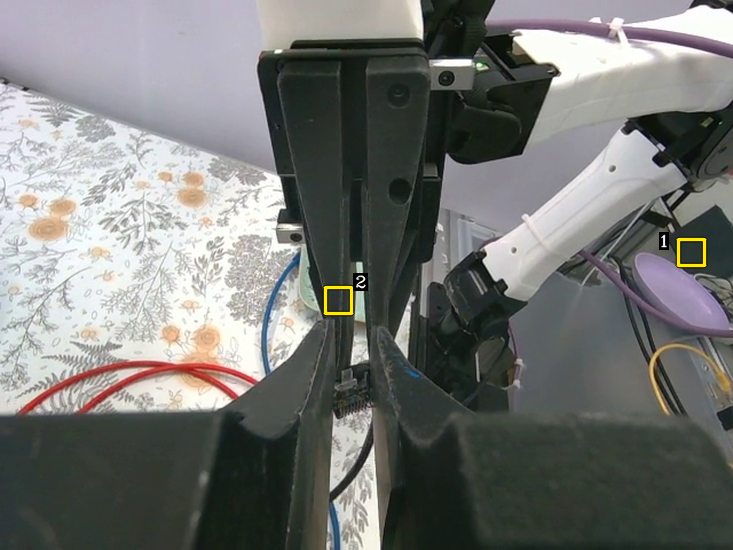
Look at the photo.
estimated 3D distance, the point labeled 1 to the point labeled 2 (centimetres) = 279.0
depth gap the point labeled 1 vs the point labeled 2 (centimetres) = 216.2
